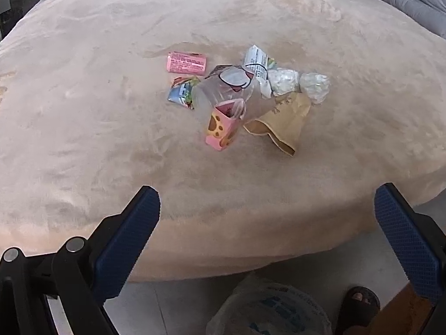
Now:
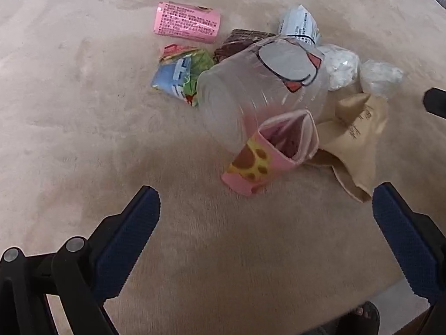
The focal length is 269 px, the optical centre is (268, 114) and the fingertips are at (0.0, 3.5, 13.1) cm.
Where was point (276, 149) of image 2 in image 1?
[224, 114]
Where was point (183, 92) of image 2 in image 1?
[185, 100]
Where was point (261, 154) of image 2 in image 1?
[218, 118]
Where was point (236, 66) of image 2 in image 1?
[208, 82]
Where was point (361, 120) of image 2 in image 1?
[281, 104]
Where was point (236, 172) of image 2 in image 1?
[210, 133]
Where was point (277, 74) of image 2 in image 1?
[227, 83]
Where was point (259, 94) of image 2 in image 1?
[218, 94]
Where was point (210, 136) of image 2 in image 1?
[199, 121]
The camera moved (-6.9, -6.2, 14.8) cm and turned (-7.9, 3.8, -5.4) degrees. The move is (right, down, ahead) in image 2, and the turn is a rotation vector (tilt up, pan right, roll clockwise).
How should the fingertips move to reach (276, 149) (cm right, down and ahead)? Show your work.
Same point in image 1: (224, 114)
Lens distortion: small
Without the rotation = (224, 114) rotated by (7.9, -3.8, 5.4) degrees = (207, 71)
Parallax in y = 71 - 149 = -78 px
Pixels from centre = 71 - 114 = -43 px
Depth = (focal length * move down - pixels from centre * move ahead) / parallax = (269 * (-6.2) - (-43) * 14.8) / (-78) = (-1667.8 - (-636.4)) / (-78) = -1031.4 / (-78) = 13.2 cm
Right of the camera = (x - centre x) * depth / focal length = (276 - 268) * 13.2 / 269 = 0.4 cm
Down from the camera = (y - centre y) * depth / focal length = (149 - 114) * 13.2 / 269 = 1.7 cm
From the fingertips = (right, down, depth) - fingertips = (0.4, 1.7, 13.2) - (0.0, 3.5, 13.1) = (0.4, -1.8, 0.1) cm
Between the fingers? maybe
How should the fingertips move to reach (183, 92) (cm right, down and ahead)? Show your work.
Same point in image 1: (185, 100)
Lens distortion: small
Without the rotation = (185, 100) rotated by (7.9, -3.8, 5.4) degrees = (167, 53)
Parallax in y = 53 - 92 = -39 px
Pixels from centre = 53 - 114 = -61 px
Depth = (focal length * move down - pixels from centre * move ahead) / parallax = (269 * (-6.2) - (-61) * 14.8) / (-39) = (-1667.8 - (-902.8)) / (-39) = -765 / (-39) = 19.6 cm
Right of the camera ~ -6.5 cm
Down from the camera ~ -1.7 cm
From the fingertips = (right, down, depth) - fingertips = (-6.5, -1.7, 19.6) - (0.0, 3.5, 13.1) = (-6.5, -5.2, 6.5) cm
Between the fingers? no
